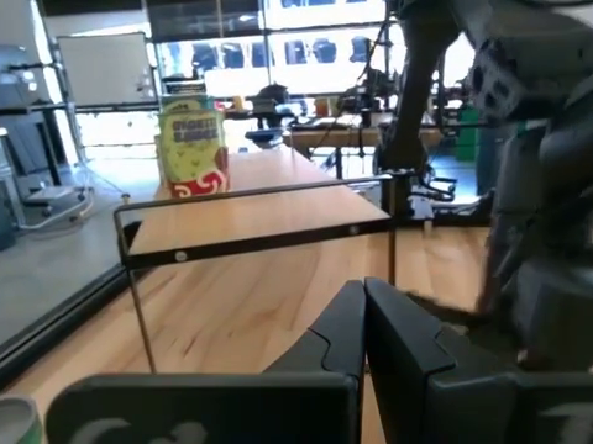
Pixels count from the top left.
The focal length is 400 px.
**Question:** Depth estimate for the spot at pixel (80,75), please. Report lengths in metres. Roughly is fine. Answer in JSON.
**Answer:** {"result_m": 4.1}

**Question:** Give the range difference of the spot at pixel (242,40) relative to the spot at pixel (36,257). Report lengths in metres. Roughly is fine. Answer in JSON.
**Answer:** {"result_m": 1.0}

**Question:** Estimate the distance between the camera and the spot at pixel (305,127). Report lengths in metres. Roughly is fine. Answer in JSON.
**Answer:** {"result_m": 2.2}

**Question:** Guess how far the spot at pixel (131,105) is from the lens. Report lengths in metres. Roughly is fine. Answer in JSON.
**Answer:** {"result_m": 4.2}

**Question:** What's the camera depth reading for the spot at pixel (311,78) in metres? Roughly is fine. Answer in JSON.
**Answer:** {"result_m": 4.0}

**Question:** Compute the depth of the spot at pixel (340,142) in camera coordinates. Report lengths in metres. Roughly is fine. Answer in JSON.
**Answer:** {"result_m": 2.0}

